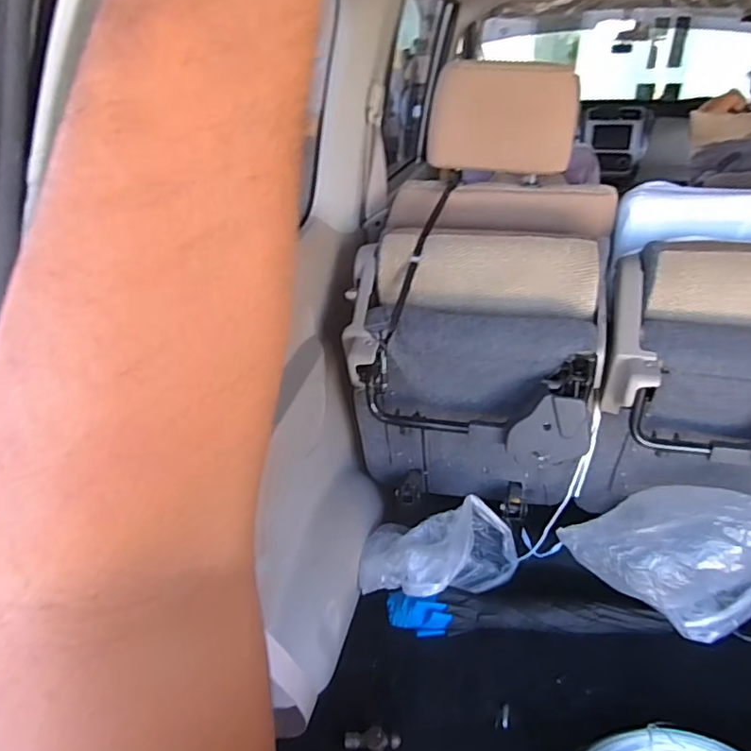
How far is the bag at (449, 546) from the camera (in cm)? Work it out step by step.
Opposite edges: (359, 585), (512, 532)
Real size ≈ 35.1 cm
Size in pixels = √((512 - 359)² + (585 - 532)²) = 162 px
Focal length ≈ 560 px
Distance = focal length · real size / size in pixels = 560 · 35.1 / 162 = 121.3 cm
